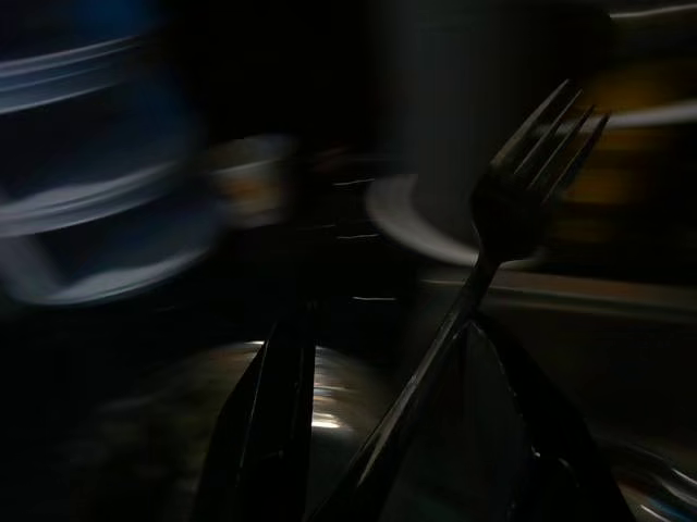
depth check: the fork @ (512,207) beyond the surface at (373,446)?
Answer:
Yes.
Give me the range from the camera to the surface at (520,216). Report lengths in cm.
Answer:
Estimated at 13.5 cm.
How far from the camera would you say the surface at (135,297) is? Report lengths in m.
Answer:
About 0.446 m.
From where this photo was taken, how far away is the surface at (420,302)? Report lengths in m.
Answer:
0.386 m or so.
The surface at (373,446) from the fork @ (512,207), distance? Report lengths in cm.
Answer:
Somewhere around 8.3 cm.
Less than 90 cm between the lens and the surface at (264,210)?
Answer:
Yes.
